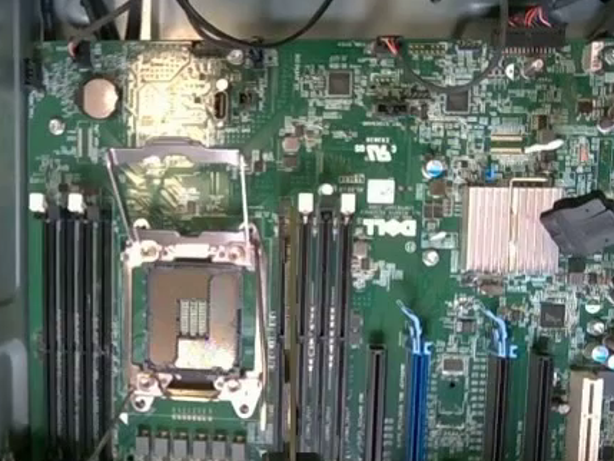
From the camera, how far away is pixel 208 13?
0.303 m

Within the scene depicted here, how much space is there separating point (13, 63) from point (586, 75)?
0.939 feet

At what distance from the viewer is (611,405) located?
297 mm

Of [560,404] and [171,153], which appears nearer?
[171,153]

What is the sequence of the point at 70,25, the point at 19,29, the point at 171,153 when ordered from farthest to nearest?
the point at 70,25
the point at 19,29
the point at 171,153

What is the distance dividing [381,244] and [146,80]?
14.8 cm

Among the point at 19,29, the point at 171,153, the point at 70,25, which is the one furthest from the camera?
the point at 70,25

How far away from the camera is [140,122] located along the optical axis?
0.290 metres

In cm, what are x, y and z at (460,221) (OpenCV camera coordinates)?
(7.6, -0.4, 29.3)

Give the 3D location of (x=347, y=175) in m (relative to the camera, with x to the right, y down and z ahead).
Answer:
(0.020, -0.028, 0.293)

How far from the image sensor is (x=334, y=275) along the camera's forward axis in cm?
29.1

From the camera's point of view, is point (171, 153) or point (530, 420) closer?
point (171, 153)

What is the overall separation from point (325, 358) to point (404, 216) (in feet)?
0.273

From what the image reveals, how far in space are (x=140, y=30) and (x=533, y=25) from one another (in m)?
0.201

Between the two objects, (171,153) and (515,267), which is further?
(515,267)

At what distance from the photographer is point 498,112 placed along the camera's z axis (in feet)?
0.958

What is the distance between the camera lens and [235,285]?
0.291 meters

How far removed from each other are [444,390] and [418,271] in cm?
6.4

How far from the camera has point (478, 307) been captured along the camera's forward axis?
296 millimetres

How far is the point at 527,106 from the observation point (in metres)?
0.292

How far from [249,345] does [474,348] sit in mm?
116

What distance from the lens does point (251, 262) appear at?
0.290 m

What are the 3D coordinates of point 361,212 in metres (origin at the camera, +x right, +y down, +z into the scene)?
(0.027, -0.009, 0.293)
